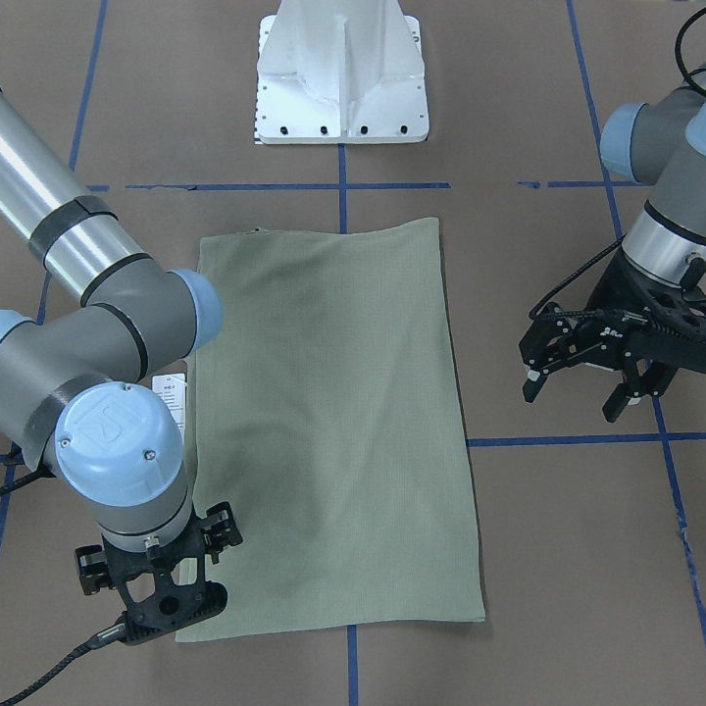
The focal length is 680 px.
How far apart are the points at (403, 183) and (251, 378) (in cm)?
37.6
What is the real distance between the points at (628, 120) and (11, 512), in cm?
80.2
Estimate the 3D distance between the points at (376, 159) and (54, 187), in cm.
53.2
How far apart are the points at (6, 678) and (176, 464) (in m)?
0.43
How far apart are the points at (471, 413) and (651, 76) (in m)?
0.68
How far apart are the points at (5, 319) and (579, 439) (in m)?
0.64
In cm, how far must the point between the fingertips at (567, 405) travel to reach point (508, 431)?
16.8
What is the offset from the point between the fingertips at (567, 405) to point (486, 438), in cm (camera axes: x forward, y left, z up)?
15.4, 6.1, -5.2
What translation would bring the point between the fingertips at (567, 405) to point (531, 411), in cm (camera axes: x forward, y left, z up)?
17.5, 0.0, -2.0
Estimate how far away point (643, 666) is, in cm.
74.1
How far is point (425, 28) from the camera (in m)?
1.13
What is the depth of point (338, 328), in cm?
88.7
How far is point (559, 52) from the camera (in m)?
1.13
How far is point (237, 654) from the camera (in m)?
0.73
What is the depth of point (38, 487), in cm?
79.8
